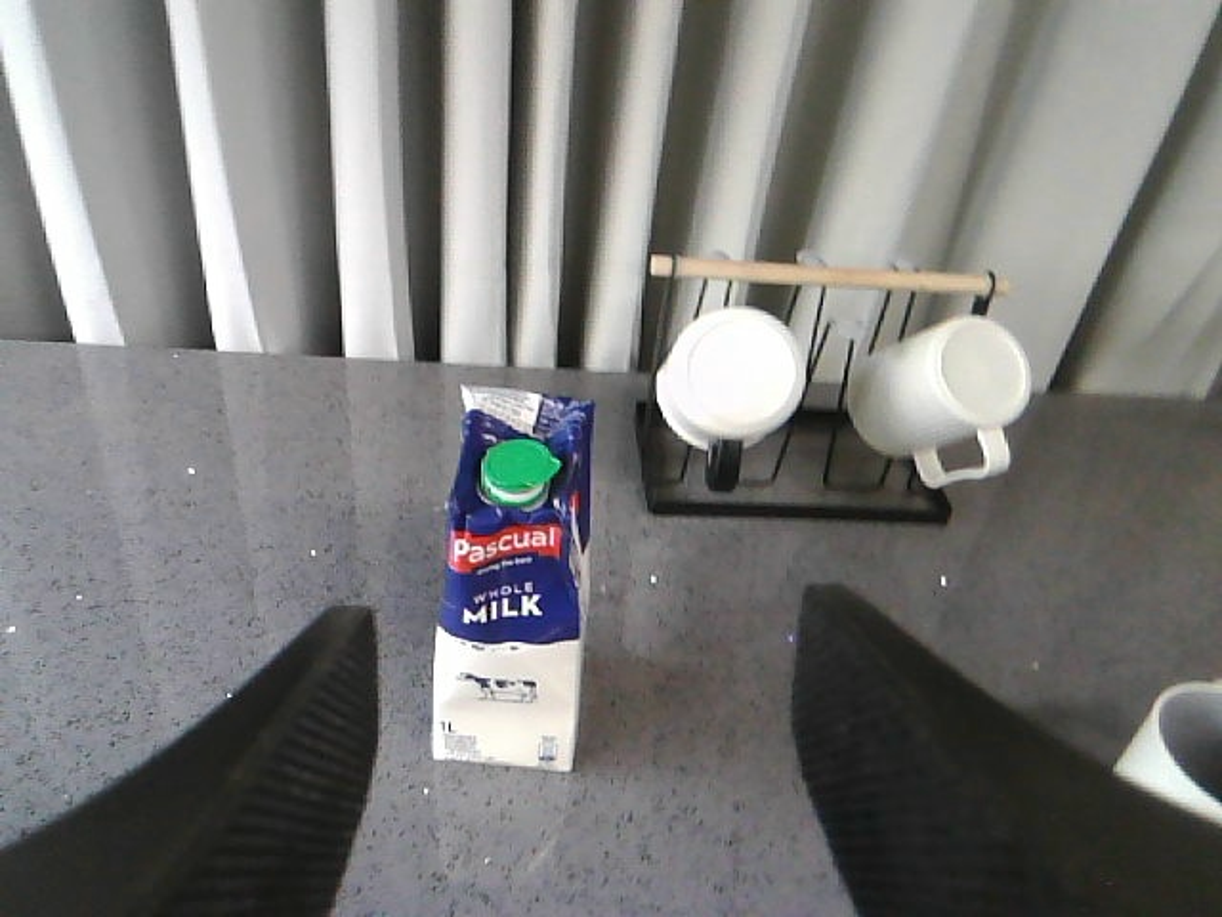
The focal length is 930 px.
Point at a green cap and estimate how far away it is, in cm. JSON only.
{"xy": [520, 467], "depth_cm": 40.8}
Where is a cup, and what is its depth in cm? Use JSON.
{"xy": [951, 383], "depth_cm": 60.2}
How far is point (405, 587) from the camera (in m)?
0.61
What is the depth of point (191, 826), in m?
0.07
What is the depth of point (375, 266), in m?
0.77
